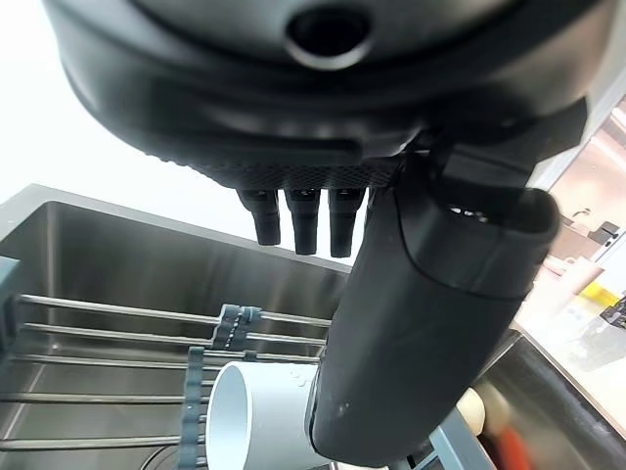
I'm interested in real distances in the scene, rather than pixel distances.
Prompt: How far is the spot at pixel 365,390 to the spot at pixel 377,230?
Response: Roughly 43 millimeters.

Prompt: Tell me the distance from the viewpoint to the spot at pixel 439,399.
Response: Roughly 78 millimeters.

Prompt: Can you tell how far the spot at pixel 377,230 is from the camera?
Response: Roughly 68 millimeters.

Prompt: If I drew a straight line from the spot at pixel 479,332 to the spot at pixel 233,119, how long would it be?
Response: Roughly 65 millimeters.

